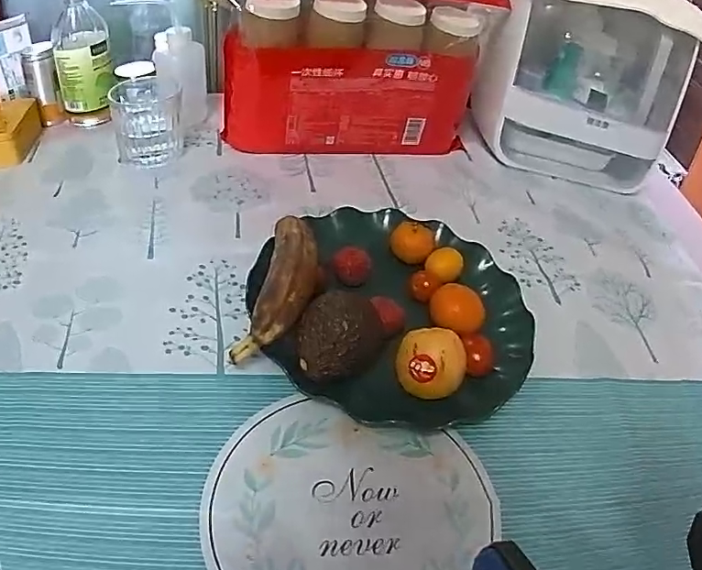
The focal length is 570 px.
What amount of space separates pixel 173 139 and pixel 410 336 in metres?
0.377

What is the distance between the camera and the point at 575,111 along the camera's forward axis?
2.066 ft

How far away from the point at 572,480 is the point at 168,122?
0.538 metres

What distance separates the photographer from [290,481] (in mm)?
358

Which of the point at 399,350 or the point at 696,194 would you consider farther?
the point at 696,194

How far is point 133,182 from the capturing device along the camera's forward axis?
0.581m

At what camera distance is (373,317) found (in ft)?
1.323

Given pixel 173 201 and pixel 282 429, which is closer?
pixel 282 429

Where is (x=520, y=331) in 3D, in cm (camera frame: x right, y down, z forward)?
(14.5, 3.5, 46.6)

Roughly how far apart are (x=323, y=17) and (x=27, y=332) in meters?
0.421

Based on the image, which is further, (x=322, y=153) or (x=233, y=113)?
(x=322, y=153)

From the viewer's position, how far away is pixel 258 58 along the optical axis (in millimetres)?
545

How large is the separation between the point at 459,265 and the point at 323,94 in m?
0.243

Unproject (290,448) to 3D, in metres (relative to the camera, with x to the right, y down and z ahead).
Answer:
(-0.040, 0.113, 0.376)

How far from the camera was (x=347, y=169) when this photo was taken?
64.8 centimetres

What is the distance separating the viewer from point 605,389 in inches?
18.41

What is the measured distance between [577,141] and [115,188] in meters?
0.566

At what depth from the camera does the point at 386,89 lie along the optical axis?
0.610 m

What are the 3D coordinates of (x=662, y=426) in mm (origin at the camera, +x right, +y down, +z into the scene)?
(291, 111, 449)

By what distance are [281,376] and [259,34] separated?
0.344 meters

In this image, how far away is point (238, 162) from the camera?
63.1 cm

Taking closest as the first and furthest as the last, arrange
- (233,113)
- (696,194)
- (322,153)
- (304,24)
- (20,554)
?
(20,554), (304,24), (233,113), (322,153), (696,194)

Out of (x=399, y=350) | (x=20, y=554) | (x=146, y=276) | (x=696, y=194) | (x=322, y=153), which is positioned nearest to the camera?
(x=20, y=554)
